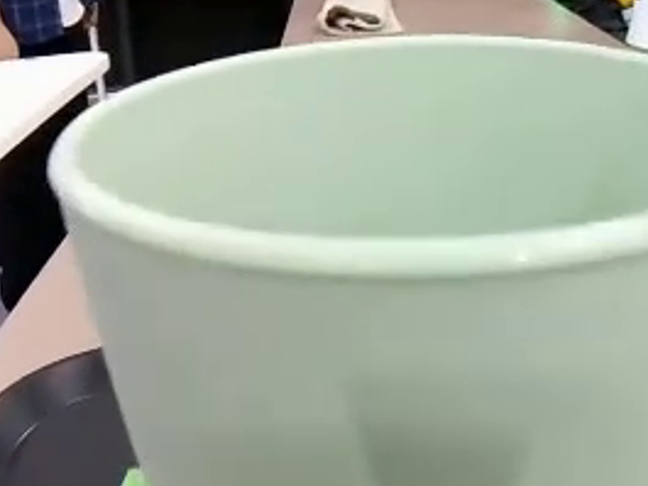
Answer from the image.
[request] Give the 3D distance separating the surface at (x=617, y=91) and the surface at (x=348, y=264). Answer in a sentence.
[reply] The segment joining the surface at (x=617, y=91) and the surface at (x=348, y=264) has a length of 70 millimeters.
[request] Where along the depth axis is the mint-green tumbler at (x=434, y=369), counting from the camera? Answer in a sentence.
[reply] From the look of it, the mint-green tumbler at (x=434, y=369) is 66 millimeters from the camera.
[request] How far into the scene is the surface at (x=147, y=196), counting from the camera? Answer in a sentence.
[reply] The camera sees the surface at (x=147, y=196) at a depth of 111 millimeters.
